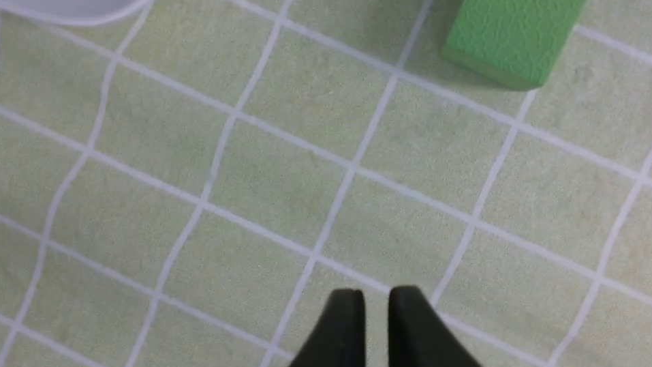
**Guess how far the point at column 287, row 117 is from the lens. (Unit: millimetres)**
240 millimetres

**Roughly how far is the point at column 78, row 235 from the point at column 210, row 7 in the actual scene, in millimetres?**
106 millimetres

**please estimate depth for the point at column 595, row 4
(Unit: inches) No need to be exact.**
9 inches

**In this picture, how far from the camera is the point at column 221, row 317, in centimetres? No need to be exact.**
25 centimetres

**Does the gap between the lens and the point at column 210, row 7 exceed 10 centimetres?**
yes

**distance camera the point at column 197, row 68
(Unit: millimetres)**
243 millimetres

